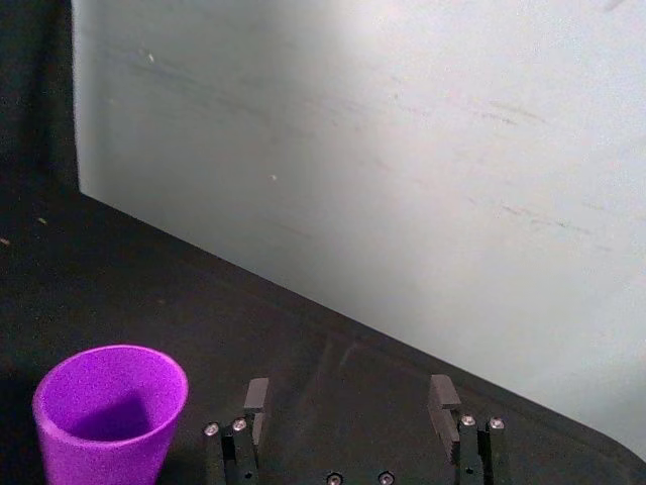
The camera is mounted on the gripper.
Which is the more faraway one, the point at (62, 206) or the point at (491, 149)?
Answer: point at (491, 149)
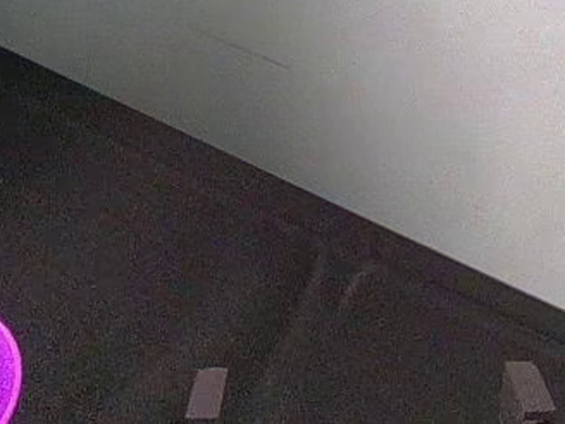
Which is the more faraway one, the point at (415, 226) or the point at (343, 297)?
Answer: point at (415, 226)
